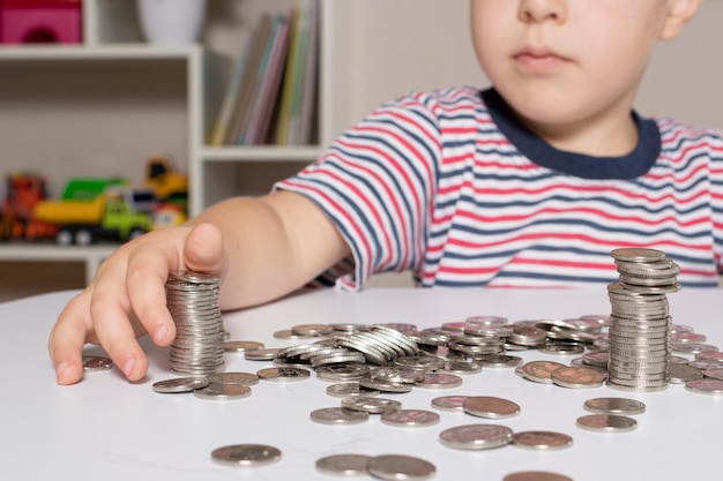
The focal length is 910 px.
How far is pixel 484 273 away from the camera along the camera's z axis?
121cm

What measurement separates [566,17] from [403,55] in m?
1.33

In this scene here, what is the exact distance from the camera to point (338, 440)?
0.45 meters

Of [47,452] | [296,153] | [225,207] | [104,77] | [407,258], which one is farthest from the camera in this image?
[104,77]

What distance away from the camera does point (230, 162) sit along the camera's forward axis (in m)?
2.53

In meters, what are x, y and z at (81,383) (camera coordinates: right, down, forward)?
(-0.18, 0.09, 0.58)

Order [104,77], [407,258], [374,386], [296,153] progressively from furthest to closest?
[104,77]
[296,153]
[407,258]
[374,386]

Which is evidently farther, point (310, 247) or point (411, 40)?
point (411, 40)

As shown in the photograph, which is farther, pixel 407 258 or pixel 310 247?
pixel 407 258

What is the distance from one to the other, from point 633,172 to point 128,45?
4.85ft

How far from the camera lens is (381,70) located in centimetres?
249

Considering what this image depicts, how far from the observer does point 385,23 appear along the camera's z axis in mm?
2480

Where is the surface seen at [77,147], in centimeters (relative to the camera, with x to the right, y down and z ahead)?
(-84, -28, 271)

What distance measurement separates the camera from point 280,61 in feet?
7.53

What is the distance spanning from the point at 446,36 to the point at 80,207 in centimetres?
107

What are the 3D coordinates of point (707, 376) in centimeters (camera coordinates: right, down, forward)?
(22, 9, 59)

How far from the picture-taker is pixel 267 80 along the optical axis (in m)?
2.28

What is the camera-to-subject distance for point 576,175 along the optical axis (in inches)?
50.0

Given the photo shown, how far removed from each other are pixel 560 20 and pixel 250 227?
1.72 feet

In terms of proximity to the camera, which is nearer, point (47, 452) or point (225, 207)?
point (47, 452)

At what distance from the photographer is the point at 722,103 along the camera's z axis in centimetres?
241

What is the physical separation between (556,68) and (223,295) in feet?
1.94

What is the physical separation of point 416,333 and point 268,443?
0.89 ft
